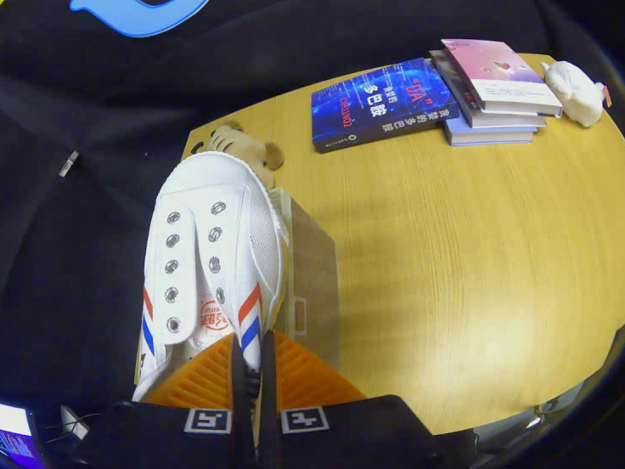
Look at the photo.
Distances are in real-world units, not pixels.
distance from the spot at pixel (444, 249) to the spot at pixel (159, 313) is roughly 35.4 centimetres
Of the spot at pixel (268, 28) and the spot at pixel (159, 313), the lower depth value goes to the spot at pixel (159, 313).
Ranking the spot at pixel (447, 359) and the spot at pixel (343, 87) by depth, the farther comes out as the spot at pixel (343, 87).
